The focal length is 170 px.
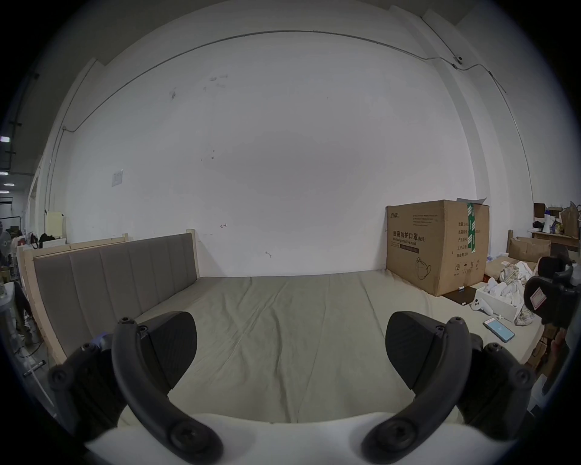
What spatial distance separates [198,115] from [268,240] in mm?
1298

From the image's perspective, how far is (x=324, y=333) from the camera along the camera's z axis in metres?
0.54

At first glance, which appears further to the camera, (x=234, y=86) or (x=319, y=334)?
(x=234, y=86)

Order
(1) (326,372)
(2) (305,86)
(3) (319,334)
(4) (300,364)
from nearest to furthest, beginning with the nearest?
(1) (326,372) < (4) (300,364) < (3) (319,334) < (2) (305,86)

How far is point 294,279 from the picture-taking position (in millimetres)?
1159

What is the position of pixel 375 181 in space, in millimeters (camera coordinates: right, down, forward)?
(666, -405, 1204)

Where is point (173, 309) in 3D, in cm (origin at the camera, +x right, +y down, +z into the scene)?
(-58.5, 38.3, 67.5)

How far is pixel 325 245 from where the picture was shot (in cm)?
124.8

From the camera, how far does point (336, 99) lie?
1.15 metres

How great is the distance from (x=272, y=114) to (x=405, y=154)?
1.17 meters

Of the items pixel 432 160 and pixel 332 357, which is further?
pixel 432 160

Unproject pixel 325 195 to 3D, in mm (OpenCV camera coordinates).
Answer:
(250, -278, 1221)

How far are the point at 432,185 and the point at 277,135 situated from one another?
143.3cm

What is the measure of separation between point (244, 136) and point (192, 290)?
1181 mm

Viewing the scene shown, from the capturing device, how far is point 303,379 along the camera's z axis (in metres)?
0.34

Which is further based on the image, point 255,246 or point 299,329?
point 255,246

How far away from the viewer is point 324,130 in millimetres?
1178

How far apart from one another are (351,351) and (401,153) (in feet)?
4.90

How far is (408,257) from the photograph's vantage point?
950 mm

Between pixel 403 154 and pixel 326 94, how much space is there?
33.01 inches

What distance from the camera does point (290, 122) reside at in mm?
1178

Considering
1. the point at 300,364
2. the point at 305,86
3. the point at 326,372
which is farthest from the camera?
the point at 305,86

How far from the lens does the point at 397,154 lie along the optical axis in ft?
3.85
